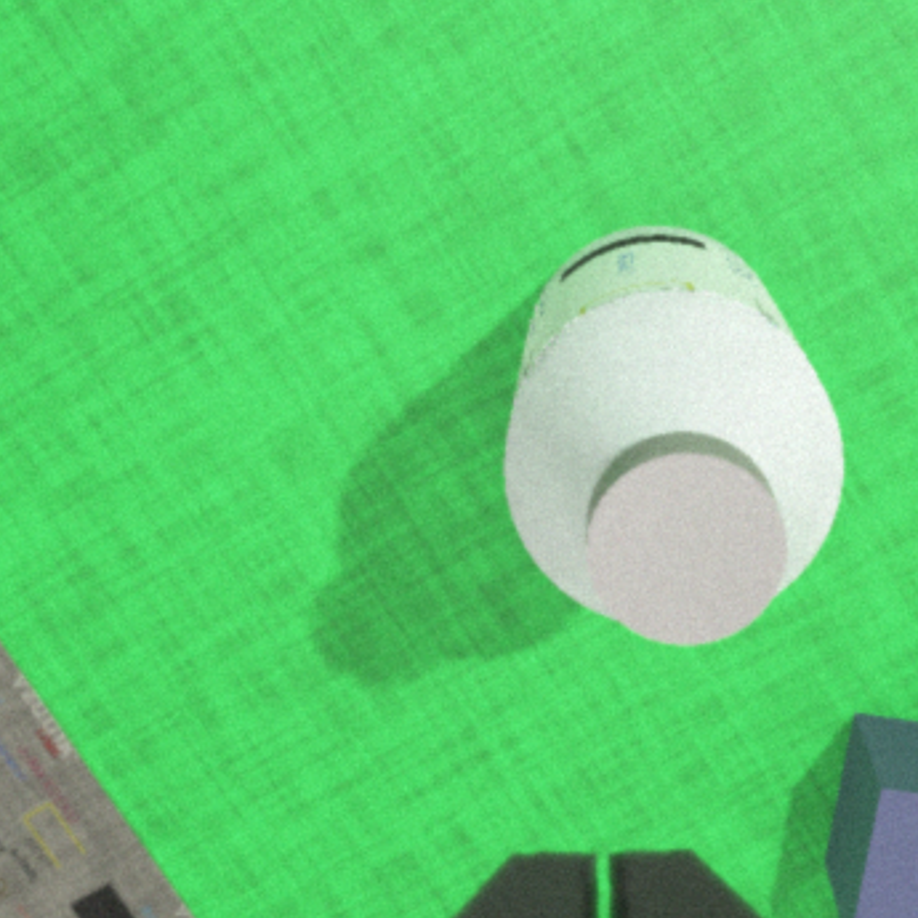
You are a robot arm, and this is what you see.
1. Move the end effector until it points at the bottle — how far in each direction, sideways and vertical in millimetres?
12 mm right and 1 mm up.
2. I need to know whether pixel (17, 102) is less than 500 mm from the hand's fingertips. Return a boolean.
True
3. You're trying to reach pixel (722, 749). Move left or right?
Confirmed: right.
